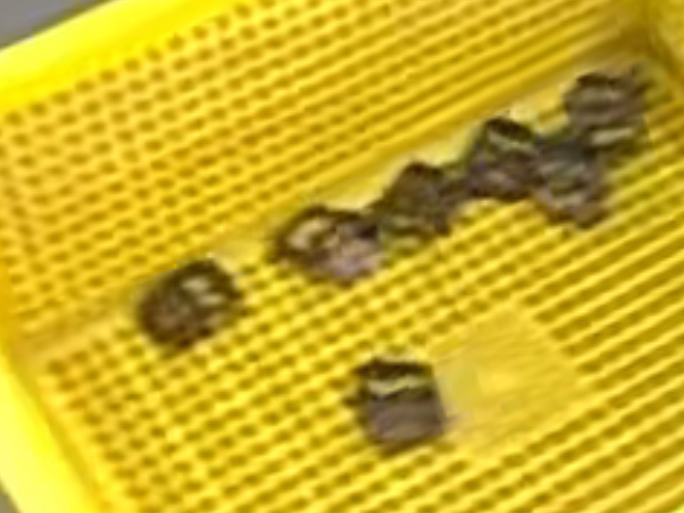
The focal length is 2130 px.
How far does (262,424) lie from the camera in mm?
652

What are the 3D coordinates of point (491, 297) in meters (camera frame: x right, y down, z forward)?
(0.048, 0.013, 0.685)

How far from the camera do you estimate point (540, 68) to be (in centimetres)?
72.1

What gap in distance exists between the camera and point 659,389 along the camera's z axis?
0.65 metres

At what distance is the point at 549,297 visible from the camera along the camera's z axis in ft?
2.24

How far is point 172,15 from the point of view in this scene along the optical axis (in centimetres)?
63.9

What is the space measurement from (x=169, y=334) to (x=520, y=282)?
11.4 centimetres

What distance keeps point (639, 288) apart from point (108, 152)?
17.3cm

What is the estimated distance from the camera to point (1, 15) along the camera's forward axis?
83.4 centimetres

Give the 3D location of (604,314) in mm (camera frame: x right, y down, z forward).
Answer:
(83, 18, 675)

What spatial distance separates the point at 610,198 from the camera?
2.307ft

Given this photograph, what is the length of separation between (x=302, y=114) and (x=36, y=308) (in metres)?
0.10

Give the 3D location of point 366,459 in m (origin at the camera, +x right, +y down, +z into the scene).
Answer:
(0.007, 0.061, 0.642)

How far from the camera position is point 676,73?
0.73m

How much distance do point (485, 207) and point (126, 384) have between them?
0.439ft

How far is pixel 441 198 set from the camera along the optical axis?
70.8 cm

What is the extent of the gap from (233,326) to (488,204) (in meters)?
0.10
